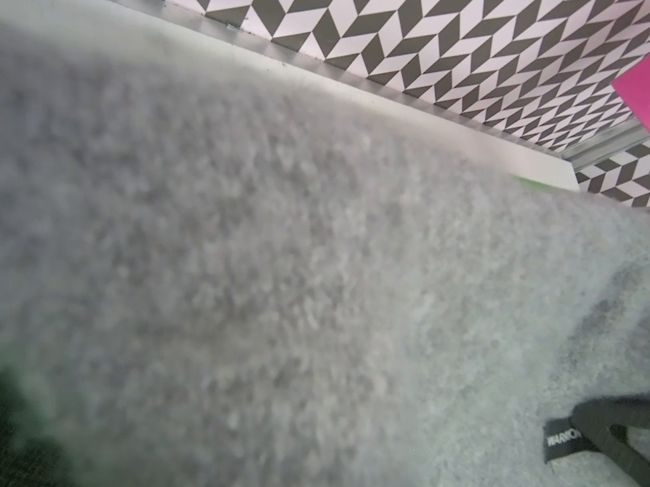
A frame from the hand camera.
1. Which object lies further away from the lens, the surface at (139, 37) or the surface at (570, 26)?
surface at (570, 26)
2. Please tell me the depth of the surface at (637, 306) as seen from the camera. Give it in centimetres. Just the number.
18.0
3. Is the surface at (533, 119) farther from the camera than the surface at (114, 14), or is it the other way around?
surface at (533, 119)
4. Looking at this photo, what's the depth of the surface at (308, 54)? Give it in centimetres. Just the number.
28.3
5. How far off is the surface at (355, 60) from the surface at (139, 37)? Give it in centimetres. Just the number.
17.9
6. What's the z-distance of the surface at (355, 60) from the camera? Give it in centimetres. Just the number.
30.6
